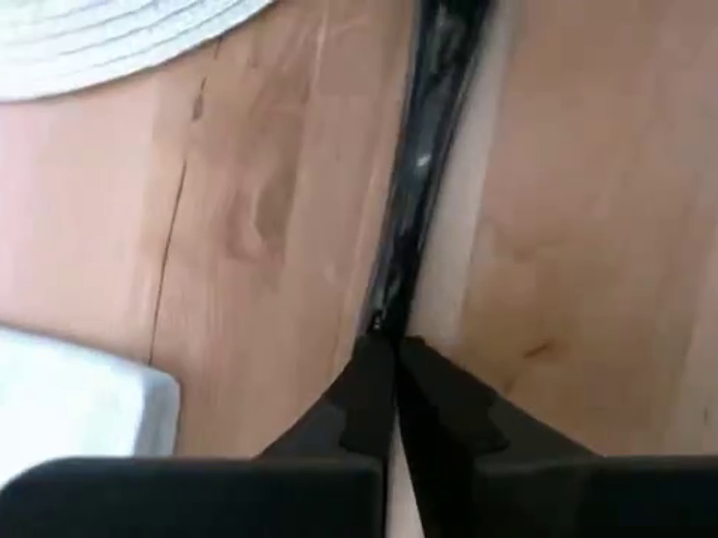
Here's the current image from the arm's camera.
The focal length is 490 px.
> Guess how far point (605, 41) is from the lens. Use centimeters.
Close to 9 cm.
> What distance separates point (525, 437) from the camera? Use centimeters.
Roughly 6 cm.
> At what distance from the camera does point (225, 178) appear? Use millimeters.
Depth: 110 mm.
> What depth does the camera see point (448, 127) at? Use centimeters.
It's 10 cm away.
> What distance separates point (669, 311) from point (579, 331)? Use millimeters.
I'd say 15 mm.
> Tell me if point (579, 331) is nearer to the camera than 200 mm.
Yes
